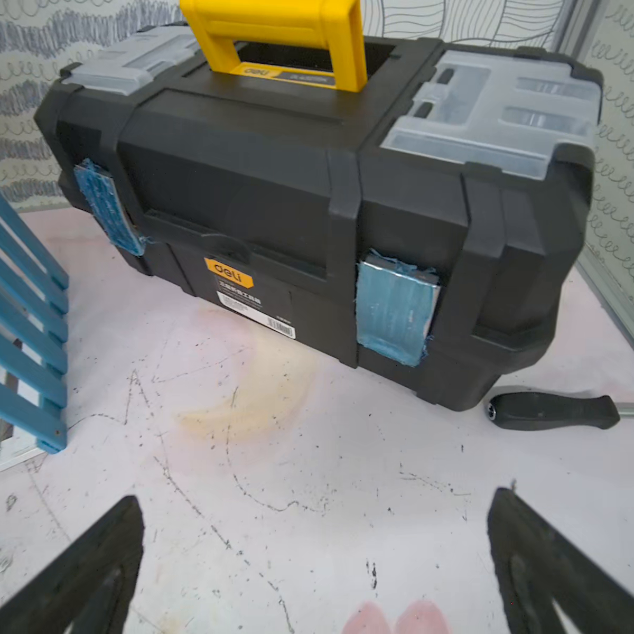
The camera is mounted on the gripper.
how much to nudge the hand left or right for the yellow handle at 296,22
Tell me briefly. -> Best guess: 11 mm to the left.
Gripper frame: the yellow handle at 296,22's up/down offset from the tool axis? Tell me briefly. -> Should be 135 mm up.
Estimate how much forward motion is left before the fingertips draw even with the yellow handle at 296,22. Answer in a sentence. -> The yellow handle at 296,22 is 189 mm ahead.
